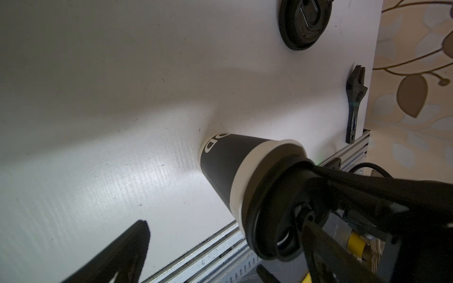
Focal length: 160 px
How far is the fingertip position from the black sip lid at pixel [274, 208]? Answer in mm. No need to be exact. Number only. 40
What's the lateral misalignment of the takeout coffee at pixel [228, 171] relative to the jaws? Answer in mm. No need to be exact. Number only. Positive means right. +3
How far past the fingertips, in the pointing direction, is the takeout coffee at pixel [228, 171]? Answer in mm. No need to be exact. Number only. 58
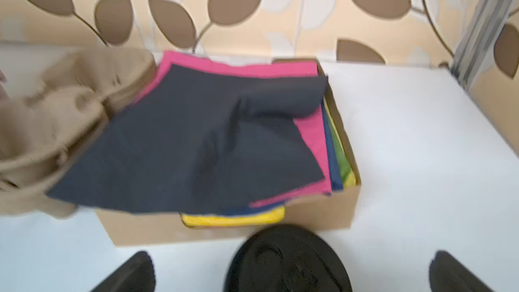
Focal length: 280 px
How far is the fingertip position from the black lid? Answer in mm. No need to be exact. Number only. 101
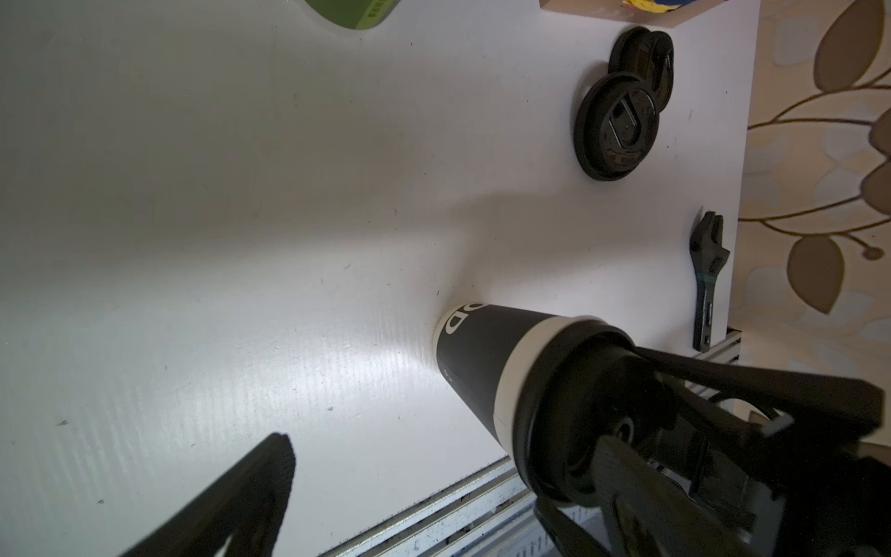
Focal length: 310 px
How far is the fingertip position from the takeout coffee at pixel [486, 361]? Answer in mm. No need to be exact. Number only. 88
